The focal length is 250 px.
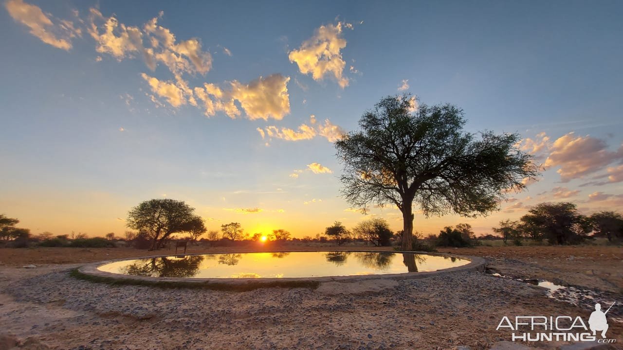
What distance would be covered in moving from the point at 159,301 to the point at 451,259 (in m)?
9.48

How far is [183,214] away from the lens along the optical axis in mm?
30797

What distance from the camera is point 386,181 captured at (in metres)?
15.8

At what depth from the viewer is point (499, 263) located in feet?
28.1

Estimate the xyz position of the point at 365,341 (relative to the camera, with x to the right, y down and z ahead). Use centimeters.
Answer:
(62, 193, 283)

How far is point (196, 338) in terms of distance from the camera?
10.1 feet

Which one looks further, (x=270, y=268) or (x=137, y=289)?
(x=270, y=268)

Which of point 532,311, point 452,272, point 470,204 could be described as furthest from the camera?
point 470,204

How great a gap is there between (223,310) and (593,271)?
10212mm

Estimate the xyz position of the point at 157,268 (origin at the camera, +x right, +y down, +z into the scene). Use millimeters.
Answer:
(-4937, 2987, 7879)

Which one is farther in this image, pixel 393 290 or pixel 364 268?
pixel 364 268

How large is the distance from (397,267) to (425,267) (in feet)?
2.58

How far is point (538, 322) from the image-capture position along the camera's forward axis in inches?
133

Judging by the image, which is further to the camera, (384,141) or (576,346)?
(384,141)

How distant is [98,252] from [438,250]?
27.0 metres

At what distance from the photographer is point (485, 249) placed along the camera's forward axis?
17.7 metres

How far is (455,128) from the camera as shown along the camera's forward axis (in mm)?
14469

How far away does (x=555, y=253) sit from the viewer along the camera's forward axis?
525 inches

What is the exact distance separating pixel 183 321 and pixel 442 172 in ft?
46.9

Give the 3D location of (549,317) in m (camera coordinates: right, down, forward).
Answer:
(3.42, 2.05, 3.53)

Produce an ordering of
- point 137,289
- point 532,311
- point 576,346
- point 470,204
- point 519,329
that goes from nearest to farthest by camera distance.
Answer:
point 576,346
point 519,329
point 532,311
point 137,289
point 470,204

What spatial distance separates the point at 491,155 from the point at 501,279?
29.9ft

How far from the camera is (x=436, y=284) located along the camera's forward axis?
17.0 feet
